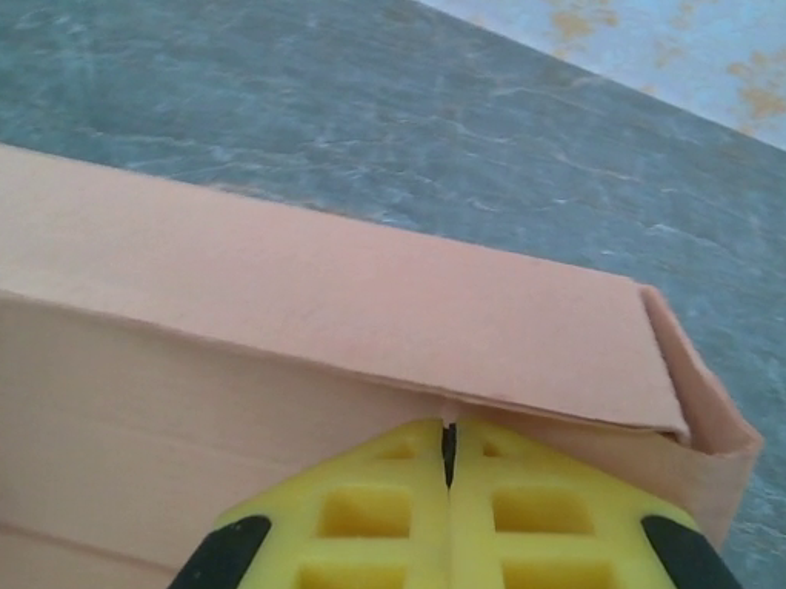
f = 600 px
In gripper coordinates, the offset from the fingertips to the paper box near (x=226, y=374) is 4 cm to the left, 0 cm up and 1 cm forward.
